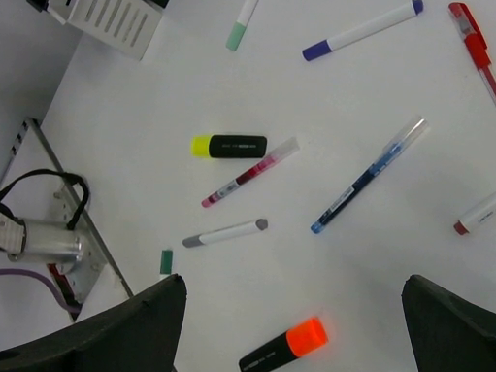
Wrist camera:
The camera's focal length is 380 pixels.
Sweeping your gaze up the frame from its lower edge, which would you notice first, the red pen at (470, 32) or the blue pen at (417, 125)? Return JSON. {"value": "the blue pen"}
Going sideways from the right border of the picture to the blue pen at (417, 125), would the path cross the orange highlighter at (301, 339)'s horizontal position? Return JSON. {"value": "no"}
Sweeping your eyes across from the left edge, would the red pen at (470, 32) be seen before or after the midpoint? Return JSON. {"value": "after"}
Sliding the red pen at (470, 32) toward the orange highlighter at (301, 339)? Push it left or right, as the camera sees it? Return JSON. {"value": "left"}
